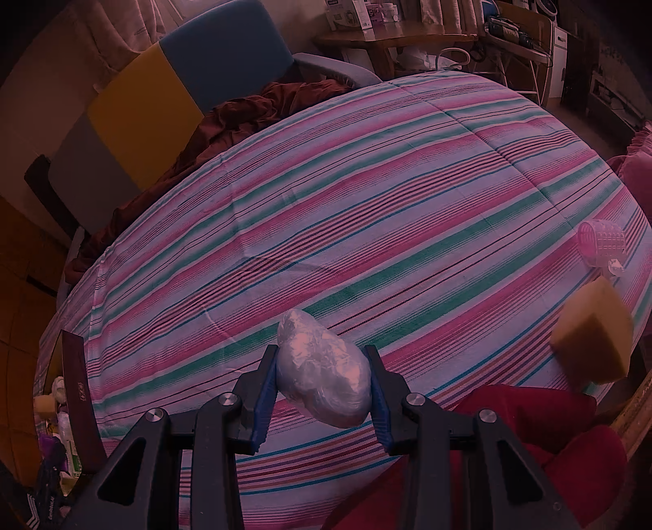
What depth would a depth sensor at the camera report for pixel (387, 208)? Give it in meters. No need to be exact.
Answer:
About 0.24 meters
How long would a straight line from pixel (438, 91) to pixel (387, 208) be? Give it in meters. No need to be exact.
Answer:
About 0.31 meters
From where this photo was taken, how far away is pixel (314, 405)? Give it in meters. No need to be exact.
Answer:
About 0.09 meters
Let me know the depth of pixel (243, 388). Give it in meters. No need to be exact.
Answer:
About 0.08 meters
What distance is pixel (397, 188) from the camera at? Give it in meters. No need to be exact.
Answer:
About 0.24 meters
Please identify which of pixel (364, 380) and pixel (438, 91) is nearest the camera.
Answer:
Pixel (364, 380)
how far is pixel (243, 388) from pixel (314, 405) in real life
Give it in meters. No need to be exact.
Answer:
About 0.03 meters
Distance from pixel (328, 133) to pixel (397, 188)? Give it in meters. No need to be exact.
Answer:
About 0.16 meters
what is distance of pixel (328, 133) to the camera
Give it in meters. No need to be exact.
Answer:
About 0.32 meters
